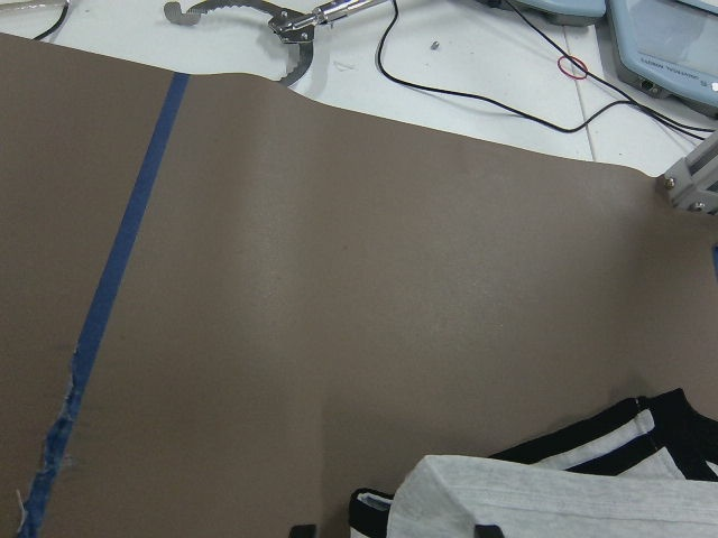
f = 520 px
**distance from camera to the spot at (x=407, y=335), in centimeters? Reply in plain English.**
From where the picture was taken, the spot at (x=407, y=335) is about 29.2 centimeters away.

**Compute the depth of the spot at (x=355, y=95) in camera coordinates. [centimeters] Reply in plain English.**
The z-distance from the camera to the spot at (x=355, y=95) is 53.1 centimeters.

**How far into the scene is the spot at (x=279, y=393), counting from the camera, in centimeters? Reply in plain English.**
In this image, the depth of the spot at (x=279, y=393) is roughly 26.0 centimeters.

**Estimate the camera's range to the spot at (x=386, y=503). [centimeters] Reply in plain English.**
The camera sees the spot at (x=386, y=503) at a depth of 24.2 centimeters.

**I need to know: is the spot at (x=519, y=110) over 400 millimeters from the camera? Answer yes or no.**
yes

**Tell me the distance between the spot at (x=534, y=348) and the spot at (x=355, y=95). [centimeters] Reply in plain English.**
Between the spot at (x=534, y=348) and the spot at (x=355, y=95), the distance is 33.5 centimeters.

